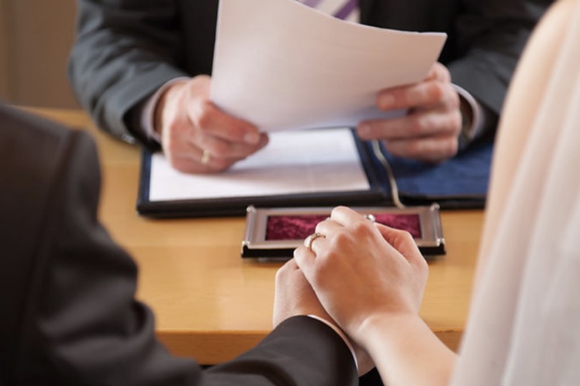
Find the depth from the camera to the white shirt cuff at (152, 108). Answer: About 161.4 cm from the camera.
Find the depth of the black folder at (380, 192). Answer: About 146.8 cm from the camera.
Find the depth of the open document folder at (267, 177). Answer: About 152.1 cm from the camera.
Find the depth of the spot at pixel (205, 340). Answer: About 127.9 cm from the camera.
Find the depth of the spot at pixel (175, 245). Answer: About 140.9 cm from the camera.
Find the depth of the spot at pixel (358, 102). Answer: About 152.1 cm from the camera.
